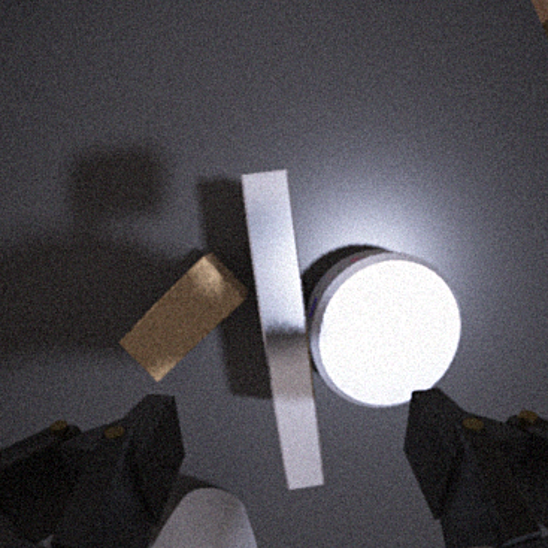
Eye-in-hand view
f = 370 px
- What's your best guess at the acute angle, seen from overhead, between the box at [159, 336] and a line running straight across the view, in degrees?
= 42
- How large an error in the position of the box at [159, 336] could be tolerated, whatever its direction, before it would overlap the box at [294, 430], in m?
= 0.008
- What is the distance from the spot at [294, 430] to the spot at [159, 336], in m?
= 0.087
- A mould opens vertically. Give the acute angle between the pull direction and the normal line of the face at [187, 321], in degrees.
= 0
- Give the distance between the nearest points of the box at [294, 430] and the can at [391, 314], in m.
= 0.006
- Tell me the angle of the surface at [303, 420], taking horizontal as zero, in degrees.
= 0
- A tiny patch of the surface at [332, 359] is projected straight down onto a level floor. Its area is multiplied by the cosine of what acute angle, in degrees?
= 1
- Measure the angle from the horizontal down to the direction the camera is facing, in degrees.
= 83
